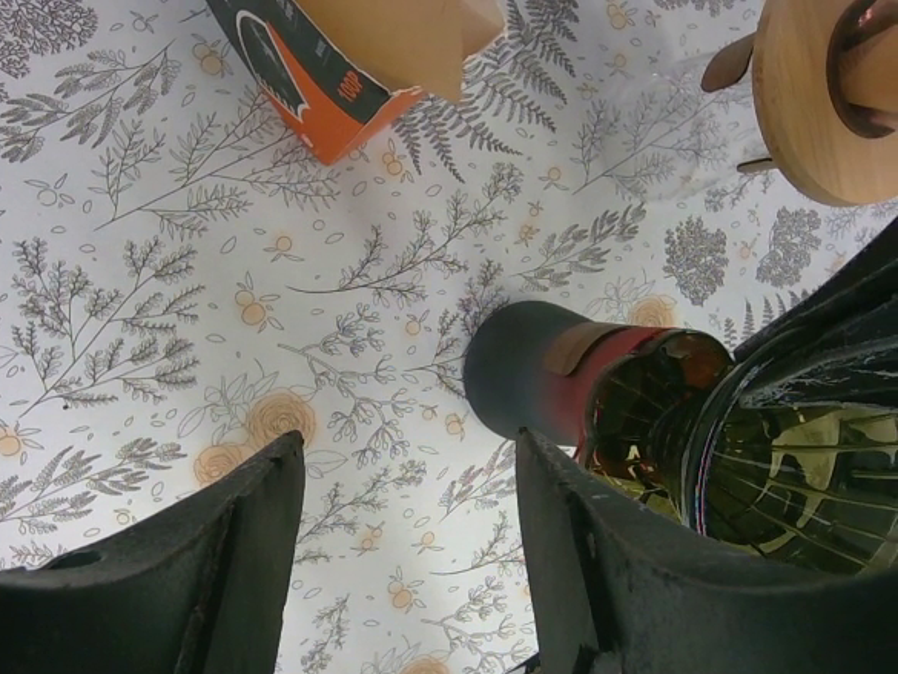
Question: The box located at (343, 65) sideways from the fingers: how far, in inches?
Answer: 0.9 in to the left, more or less.

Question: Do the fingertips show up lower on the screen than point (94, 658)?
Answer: No.

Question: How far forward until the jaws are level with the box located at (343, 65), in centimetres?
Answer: Approximately 13.7 cm.

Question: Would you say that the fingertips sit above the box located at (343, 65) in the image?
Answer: No.

